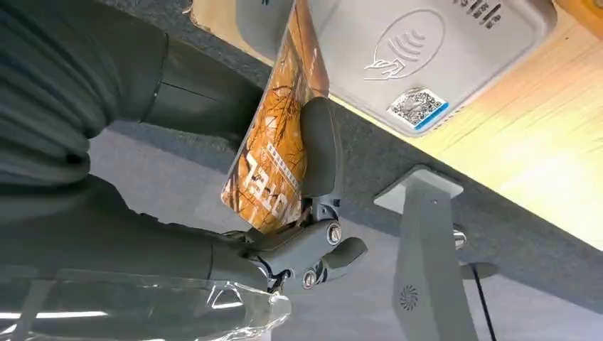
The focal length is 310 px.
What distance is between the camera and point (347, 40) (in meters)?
0.14

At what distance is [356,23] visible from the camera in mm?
136

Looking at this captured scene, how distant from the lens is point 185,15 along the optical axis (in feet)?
2.96

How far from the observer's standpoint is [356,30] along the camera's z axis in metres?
0.14

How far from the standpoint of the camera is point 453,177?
1.38 metres

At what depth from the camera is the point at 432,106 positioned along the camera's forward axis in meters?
0.16
